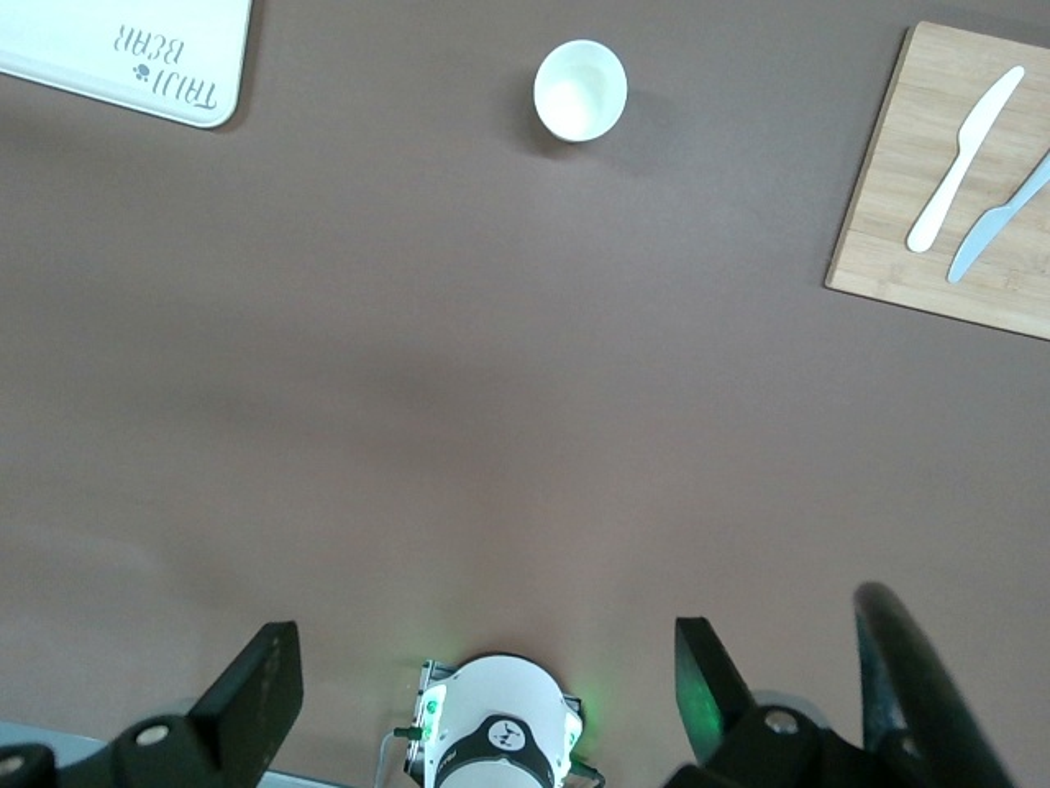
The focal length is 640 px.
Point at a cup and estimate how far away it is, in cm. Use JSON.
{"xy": [581, 81], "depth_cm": 53.7}
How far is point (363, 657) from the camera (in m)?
0.74
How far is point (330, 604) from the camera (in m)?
0.73
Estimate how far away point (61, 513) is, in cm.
71.5
